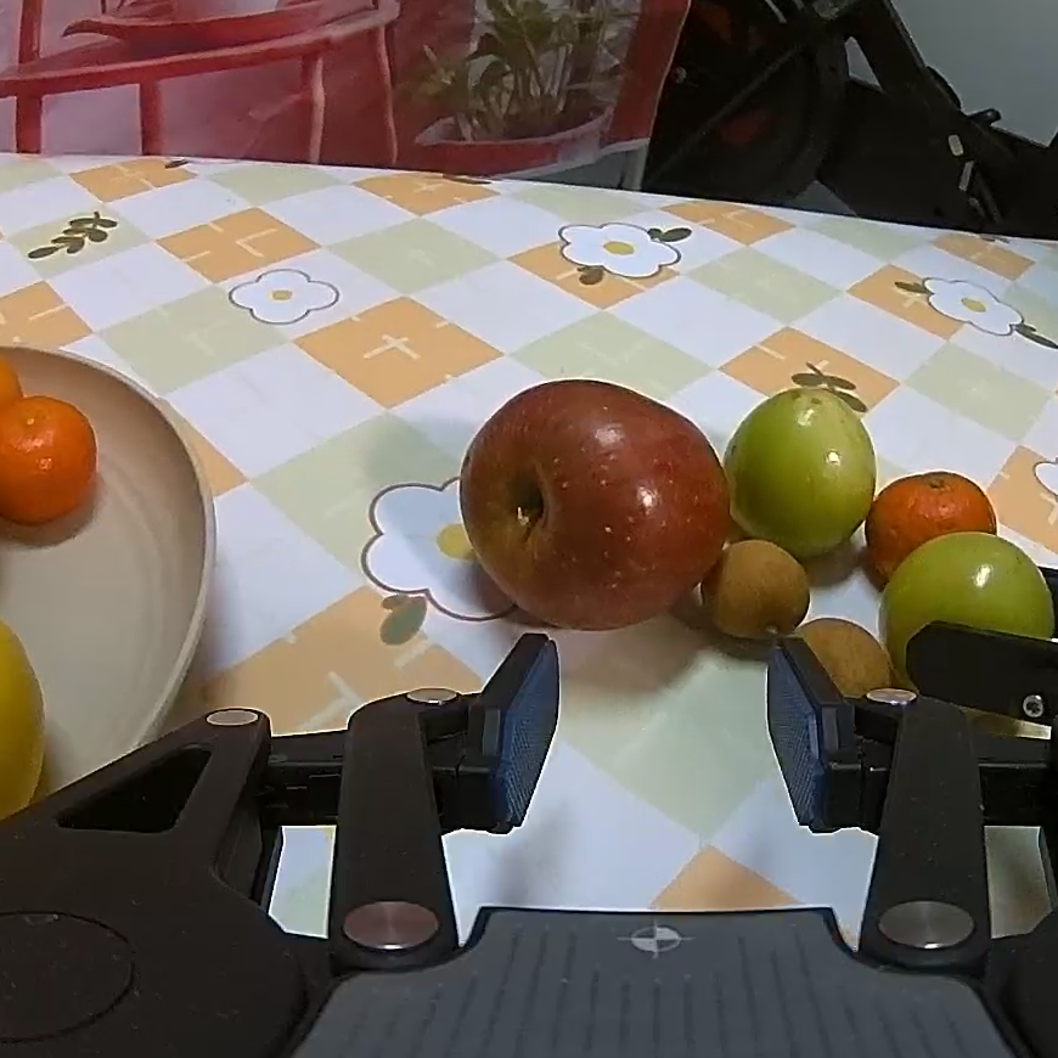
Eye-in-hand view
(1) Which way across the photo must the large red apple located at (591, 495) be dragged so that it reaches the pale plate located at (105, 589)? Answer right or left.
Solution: left
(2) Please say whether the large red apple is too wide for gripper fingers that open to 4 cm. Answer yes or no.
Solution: yes
